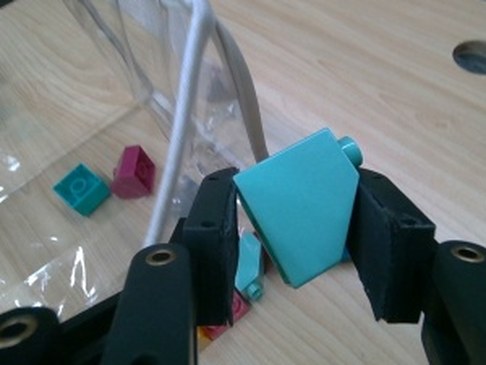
Is the list [the teal sloped brick @ x=302, y=214, the small teal brick @ x=83, y=188] already sorted by image x from largest to smallest, with x growing rightward?
yes
Of the magenta brick @ x=135, y=171 and the teal sloped brick @ x=302, y=214, is the magenta brick @ x=135, y=171 the one that isn't nearer the camera?
yes
If a hook dragged the magenta brick @ x=135, y=171 horizontally until it lined up with the picture's centre, would it move right or left?
right
A point further along the ray from the small teal brick @ x=83, y=188 past the teal sloped brick @ x=302, y=214 lies on which side of the teal sloped brick @ x=302, y=214, right or left?
right
